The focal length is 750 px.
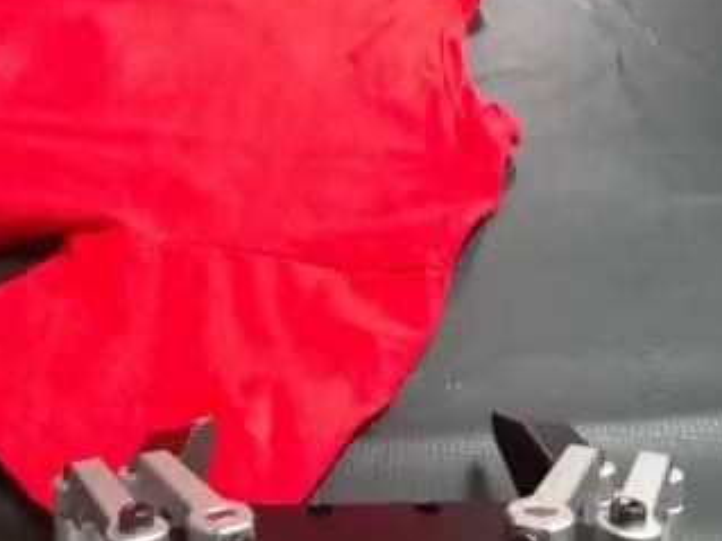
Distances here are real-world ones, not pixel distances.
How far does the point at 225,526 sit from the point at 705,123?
34.3 cm

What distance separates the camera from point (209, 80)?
402 mm

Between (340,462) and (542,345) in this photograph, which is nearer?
(340,462)

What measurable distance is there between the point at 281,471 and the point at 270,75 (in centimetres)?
24.6

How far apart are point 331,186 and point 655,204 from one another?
0.146 m

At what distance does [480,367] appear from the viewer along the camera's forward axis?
0.269m

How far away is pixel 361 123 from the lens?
372mm

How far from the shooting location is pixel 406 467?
0.240 m

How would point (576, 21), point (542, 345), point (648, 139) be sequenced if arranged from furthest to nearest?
point (576, 21) > point (648, 139) > point (542, 345)

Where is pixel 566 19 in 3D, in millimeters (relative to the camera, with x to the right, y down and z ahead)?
(131, -161, 481)

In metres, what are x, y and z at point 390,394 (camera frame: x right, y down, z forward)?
(0.009, 0.042, 0.253)

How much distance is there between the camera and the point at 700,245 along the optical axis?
319mm

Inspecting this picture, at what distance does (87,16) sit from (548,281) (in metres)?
0.331

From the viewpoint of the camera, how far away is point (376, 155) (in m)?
0.353

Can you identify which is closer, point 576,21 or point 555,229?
point 555,229

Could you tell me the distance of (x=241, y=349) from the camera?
0.259 metres

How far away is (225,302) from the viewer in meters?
0.274

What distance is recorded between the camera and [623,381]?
0.265 m

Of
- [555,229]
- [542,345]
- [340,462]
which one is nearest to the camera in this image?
[340,462]

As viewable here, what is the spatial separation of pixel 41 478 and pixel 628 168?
286mm

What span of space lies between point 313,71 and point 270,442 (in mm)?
241

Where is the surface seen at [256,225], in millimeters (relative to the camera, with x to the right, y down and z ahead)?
(-45, -19, 315)

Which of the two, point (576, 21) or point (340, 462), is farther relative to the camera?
point (576, 21)
